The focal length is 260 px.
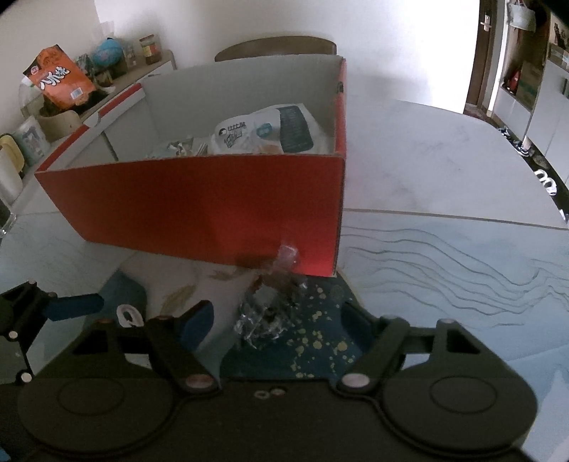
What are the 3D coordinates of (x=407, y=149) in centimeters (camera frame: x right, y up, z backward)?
(16.2, 11.8, -29.1)

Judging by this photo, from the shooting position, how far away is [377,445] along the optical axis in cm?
3.5

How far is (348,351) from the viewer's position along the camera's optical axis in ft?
0.525

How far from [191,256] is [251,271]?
0.053 meters

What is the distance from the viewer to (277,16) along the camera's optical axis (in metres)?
0.726

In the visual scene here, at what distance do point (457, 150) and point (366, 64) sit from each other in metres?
0.801

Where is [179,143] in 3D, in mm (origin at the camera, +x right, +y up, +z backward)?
(-115, 115, -278)

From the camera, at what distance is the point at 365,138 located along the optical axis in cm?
30.9

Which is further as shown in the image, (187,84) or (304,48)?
(304,48)

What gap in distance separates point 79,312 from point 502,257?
0.373 m

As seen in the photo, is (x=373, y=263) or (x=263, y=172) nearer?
(x=263, y=172)

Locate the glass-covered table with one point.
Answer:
[445, 256]

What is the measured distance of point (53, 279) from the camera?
0.727 feet

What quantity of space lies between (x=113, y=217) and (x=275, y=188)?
14.8 cm

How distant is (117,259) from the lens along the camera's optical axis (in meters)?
0.229

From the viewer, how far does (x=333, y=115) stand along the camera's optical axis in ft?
0.929

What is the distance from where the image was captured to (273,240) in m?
0.169

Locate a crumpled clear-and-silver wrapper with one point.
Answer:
(267, 313)

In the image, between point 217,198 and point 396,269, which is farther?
point 396,269
